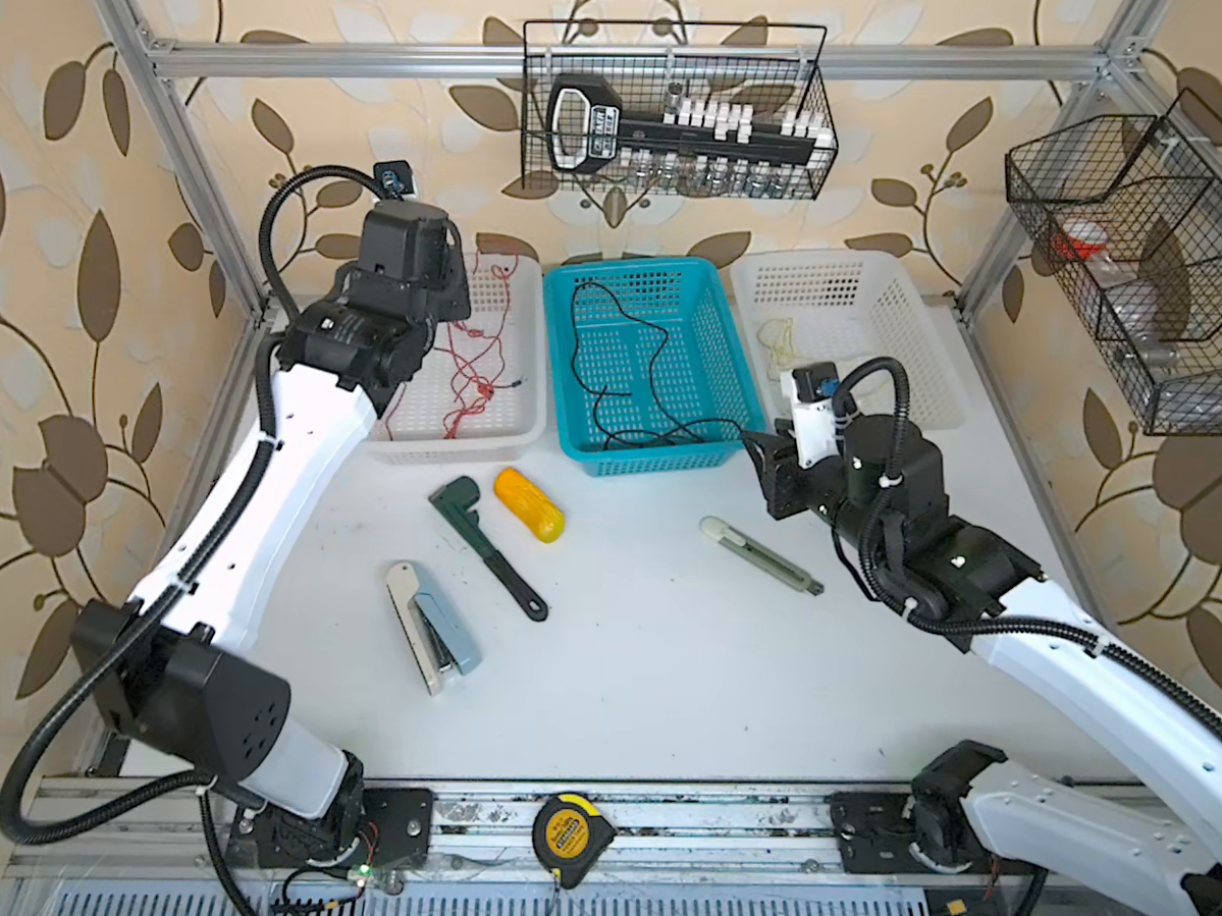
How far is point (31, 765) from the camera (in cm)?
37.4
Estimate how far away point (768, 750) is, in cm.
81.1
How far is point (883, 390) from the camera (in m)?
1.094
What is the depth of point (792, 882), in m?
0.726
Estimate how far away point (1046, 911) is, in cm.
70.3
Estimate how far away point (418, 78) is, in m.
0.970
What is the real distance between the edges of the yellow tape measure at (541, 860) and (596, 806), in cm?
6.9
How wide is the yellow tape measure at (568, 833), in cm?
7.3
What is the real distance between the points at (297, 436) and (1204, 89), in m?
0.964
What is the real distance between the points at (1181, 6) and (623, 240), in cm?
72.0
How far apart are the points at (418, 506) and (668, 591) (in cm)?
34.0
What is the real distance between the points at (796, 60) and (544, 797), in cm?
88.2
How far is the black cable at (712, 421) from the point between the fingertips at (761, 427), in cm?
28.4
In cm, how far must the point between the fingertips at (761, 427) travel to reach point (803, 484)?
11.5
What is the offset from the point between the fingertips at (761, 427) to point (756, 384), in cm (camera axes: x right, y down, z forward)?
4.9, -4.2, 21.5
